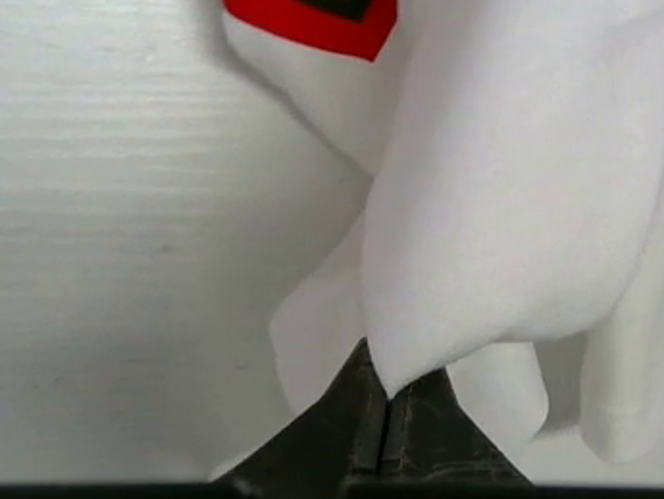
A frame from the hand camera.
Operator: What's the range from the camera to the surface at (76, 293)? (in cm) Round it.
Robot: 23 centimetres
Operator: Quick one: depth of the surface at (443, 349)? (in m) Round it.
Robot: 0.13 metres
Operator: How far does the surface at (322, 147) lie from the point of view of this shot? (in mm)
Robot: 244 millimetres
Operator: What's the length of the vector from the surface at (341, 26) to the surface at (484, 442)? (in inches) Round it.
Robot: 6 inches
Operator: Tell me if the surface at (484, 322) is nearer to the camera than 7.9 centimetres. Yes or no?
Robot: no
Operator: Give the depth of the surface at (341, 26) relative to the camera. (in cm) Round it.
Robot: 21 centimetres
